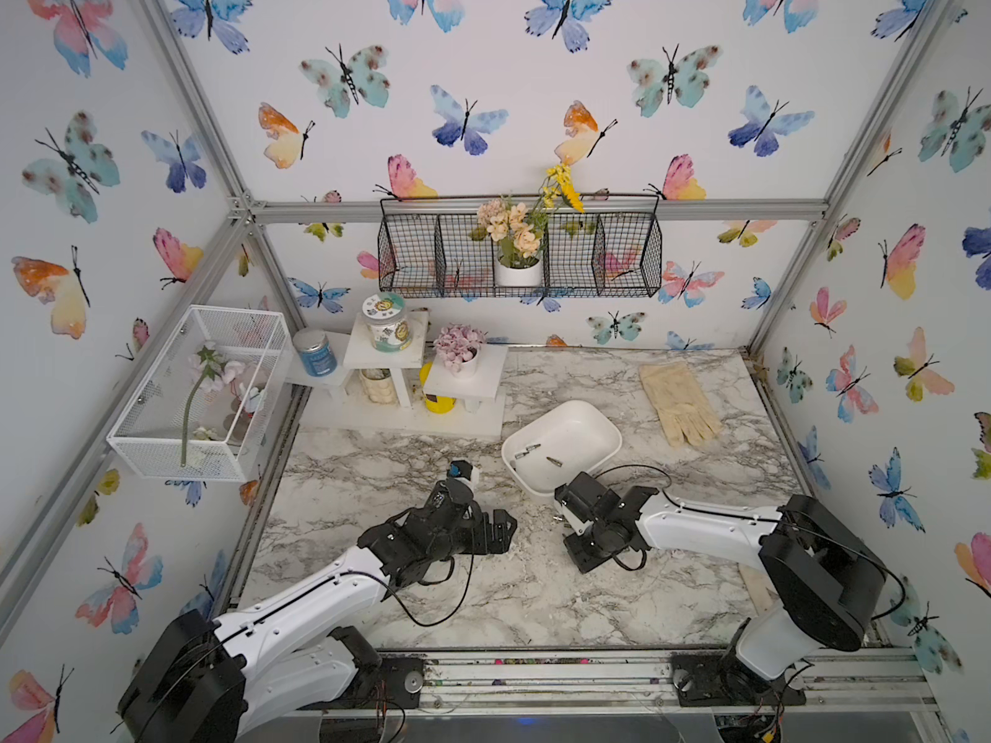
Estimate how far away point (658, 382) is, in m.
1.158
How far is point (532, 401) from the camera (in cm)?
112.9
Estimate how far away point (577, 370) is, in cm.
120.0
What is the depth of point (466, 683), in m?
0.763
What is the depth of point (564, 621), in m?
0.819
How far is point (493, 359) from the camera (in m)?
0.997
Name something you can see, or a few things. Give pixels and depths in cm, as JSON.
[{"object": "white tiered wooden shelf", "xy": [409, 392], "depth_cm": 107.0}, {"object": "cream bubble pot with succulent", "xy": [378, 381], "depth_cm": 104.7}, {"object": "green lidded jar", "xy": [389, 329], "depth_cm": 86.6}, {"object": "blue can", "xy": [318, 358], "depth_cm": 92.2}, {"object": "white pot pink flowers", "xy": [458, 345], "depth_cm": 88.6}, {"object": "yellow plastic bottle", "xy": [438, 405], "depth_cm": 105.5}]
